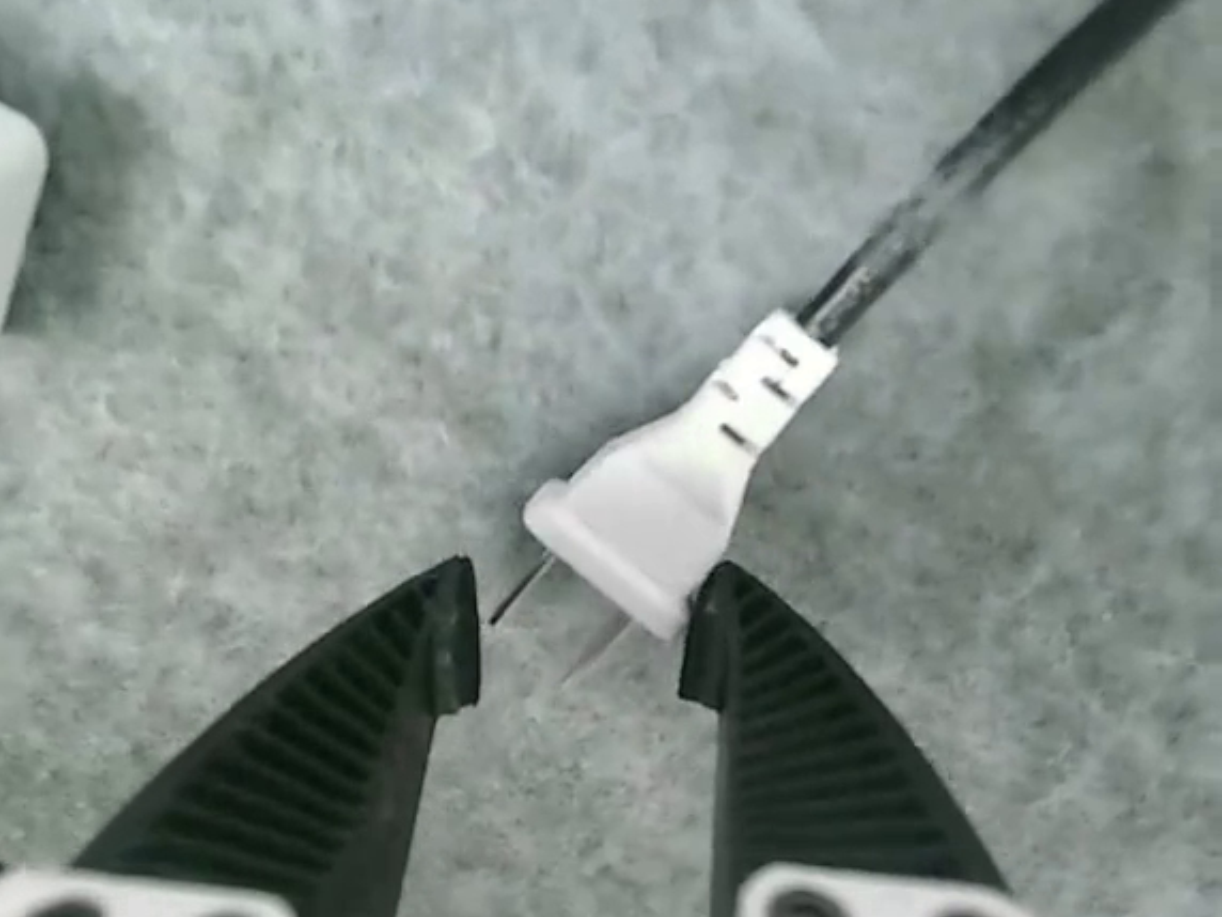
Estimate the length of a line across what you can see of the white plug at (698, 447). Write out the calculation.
Physical span: about 3.9 cm
Endpoints: (591, 582), (797, 326)
Span in pixels = sqrt((797 - 591)^2 + (582 - 326)^2) = 329 px
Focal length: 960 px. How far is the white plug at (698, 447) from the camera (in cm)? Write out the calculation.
Depth = focal length * physical span / span in pixels = 960 * 3.9 / 329 = 11.4 cm
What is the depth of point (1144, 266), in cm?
11.4
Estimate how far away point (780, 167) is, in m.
0.11
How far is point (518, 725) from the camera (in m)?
0.14
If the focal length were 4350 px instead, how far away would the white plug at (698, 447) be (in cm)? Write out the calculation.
Depth = focal length * physical span / span in pixels = 4350 * 3.9 / 329 = 51.6 cm
